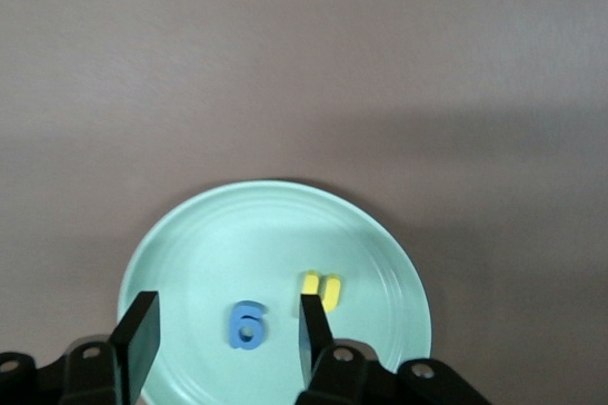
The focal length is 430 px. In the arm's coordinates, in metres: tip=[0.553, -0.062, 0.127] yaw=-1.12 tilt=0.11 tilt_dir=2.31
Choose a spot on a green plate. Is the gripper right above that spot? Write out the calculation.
Green plate: at (243, 240)
Spot straight below the gripper: (260, 235)
Gap right in the picture: about -0.011 m
Gap up in the picture: about -0.004 m
Picture right, in the arm's axes = (cos(yaw), sin(yaw)) = (cos(-1.12), sin(-1.12)) = (0.436, -0.900)
Picture up, in the arm's axes = (-sin(yaw), cos(yaw)) = (0.900, 0.436)
Move = gap right * picture right + gap up * picture up = -0.011 * (0.436, -0.900) + (-0.004) * (0.900, 0.436) = (-0.008, 0.008) m
Goal = tip + move = (0.553, -0.062) + (-0.008, 0.008) = (0.545, -0.054) m
Length of the move = sqrt((-0.008)^2 + 0.008^2) = 0.011 m
Lined up (within 0.02 m)? 0.011 < 0.02, so yes
